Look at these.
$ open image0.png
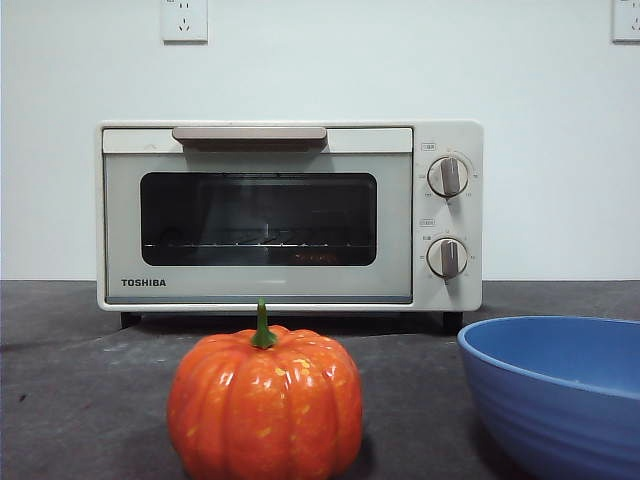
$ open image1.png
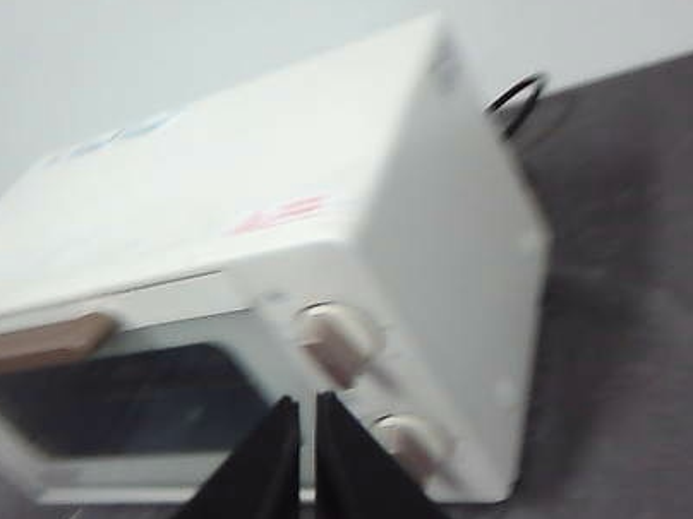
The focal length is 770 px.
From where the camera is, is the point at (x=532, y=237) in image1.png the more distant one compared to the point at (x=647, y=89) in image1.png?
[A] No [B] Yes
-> A
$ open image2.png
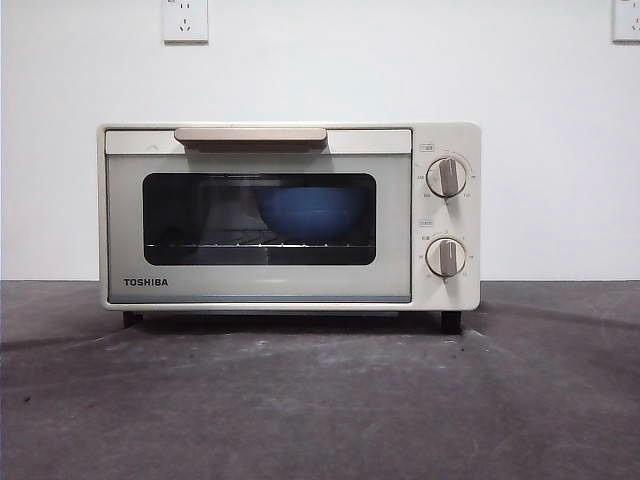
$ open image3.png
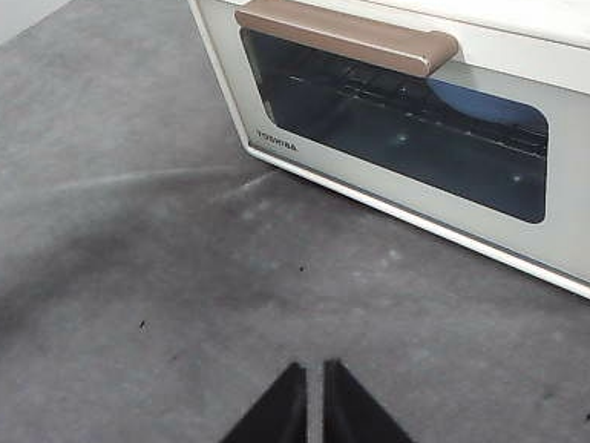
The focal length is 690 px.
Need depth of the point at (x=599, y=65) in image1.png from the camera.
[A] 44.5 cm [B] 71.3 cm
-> B
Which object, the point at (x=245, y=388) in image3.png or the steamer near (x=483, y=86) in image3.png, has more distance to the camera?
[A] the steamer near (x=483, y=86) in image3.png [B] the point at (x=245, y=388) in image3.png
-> B
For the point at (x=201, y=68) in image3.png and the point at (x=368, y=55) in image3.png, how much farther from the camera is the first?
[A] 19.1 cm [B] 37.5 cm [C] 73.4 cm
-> B
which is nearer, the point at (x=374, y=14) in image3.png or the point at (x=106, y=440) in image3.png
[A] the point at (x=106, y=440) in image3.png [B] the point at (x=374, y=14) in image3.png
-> B
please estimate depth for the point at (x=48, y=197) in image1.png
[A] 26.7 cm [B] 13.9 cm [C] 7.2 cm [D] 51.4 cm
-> D
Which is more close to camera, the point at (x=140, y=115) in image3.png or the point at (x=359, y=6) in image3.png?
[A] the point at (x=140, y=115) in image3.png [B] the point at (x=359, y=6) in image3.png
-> B
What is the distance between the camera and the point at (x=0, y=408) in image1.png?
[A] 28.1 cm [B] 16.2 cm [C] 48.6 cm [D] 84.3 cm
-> C
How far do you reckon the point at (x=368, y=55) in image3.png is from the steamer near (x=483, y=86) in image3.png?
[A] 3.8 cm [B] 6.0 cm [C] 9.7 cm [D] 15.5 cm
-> B
